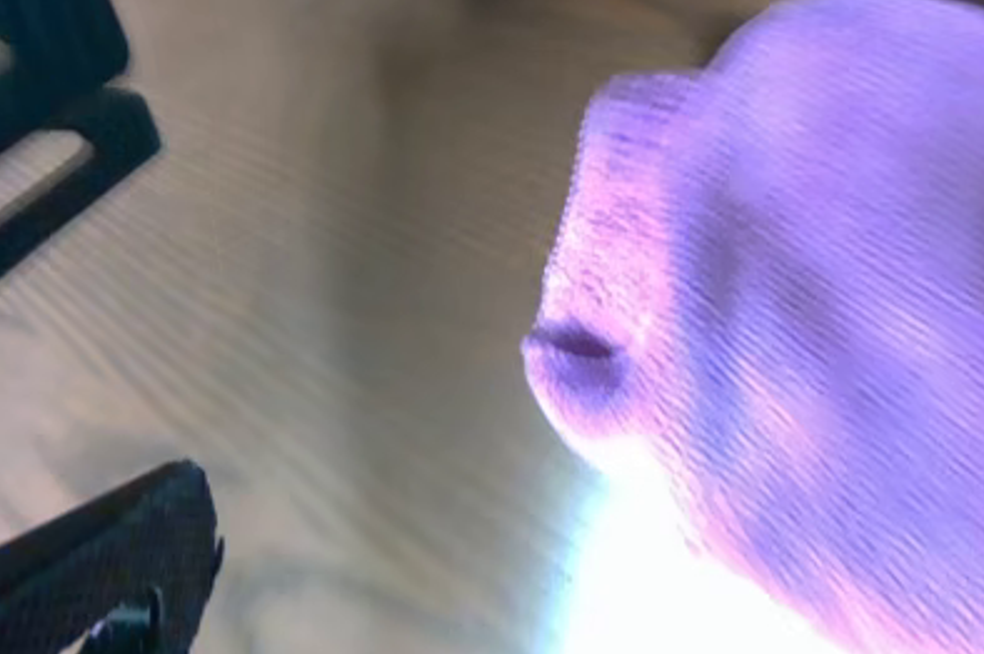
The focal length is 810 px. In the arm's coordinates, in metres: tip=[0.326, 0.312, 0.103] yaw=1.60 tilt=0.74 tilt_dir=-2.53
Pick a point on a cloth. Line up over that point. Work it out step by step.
Cloth: at (950, 270)
Spot straight below the gripper: (769, 475)
Gap right in the picture ≈ 0.035 m
Gap up in the picture ≈ 0.039 m
Picture right, in the arm's axes = (cos(yaw), sin(yaw)) = (cos(1.60), sin(1.60)) = (-0.029, 1.000)
Picture up, in the arm's axes = (-sin(yaw), cos(yaw)) = (-1.000, -0.029)
Move = gap right · picture right + gap up · picture up = 0.035 · (-0.029, 1.000) + 0.039 · (-1.000, -0.029) = (-0.040, 0.034) m
Target = tip + move = (0.326, 0.312) + (-0.040, 0.034) = (0.286, 0.346) m
Distance to move = √((-0.040)² + 0.034²) = 0.052 m
Already lined up (within 0.02 m)? 0.052 ≥ 0.02, so no
